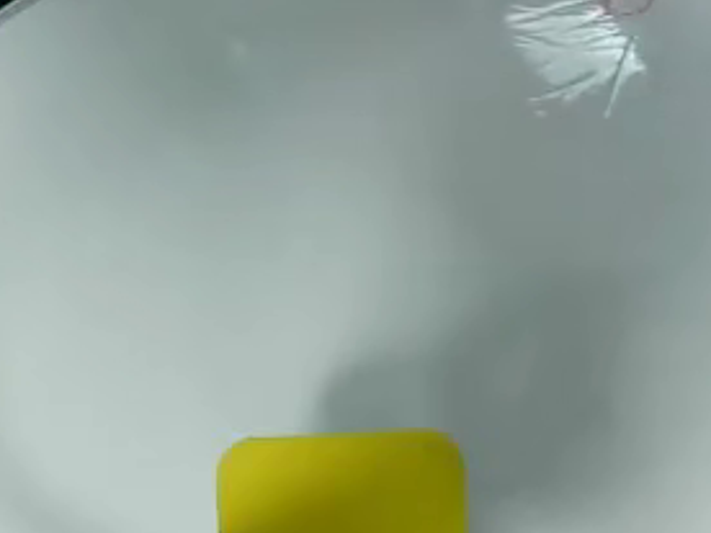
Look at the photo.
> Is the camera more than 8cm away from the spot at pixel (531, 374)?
yep
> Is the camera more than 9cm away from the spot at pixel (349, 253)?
yep
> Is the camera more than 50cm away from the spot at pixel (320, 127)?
nope
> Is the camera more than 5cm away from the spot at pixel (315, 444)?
yep
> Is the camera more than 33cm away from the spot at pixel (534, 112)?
nope
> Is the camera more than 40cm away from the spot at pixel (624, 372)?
nope
